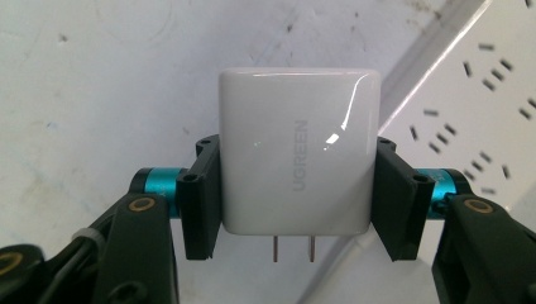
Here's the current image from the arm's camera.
Viewing this photo the right way up, on which side of the white UGREEN charger block at pixel [298, 113] does the power strip appear: right or left? right
Does the white UGREEN charger block at pixel [298, 113] miss out on being the more distant of it and the power strip from the lens? yes
If the photo were rotated 180 degrees, which side of the power strip would the white UGREEN charger block at pixel [298, 113] be on, left or right? right
For which would a laser rangefinder at the camera measure a shorter light flight time: the power strip or the white UGREEN charger block at pixel [298, 113]? the white UGREEN charger block
